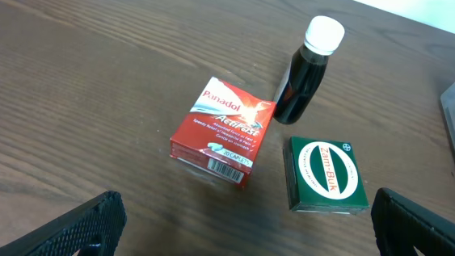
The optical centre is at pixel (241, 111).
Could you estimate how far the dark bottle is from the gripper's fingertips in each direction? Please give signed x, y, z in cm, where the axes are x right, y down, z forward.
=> (5.8, -6.7, 14.6)
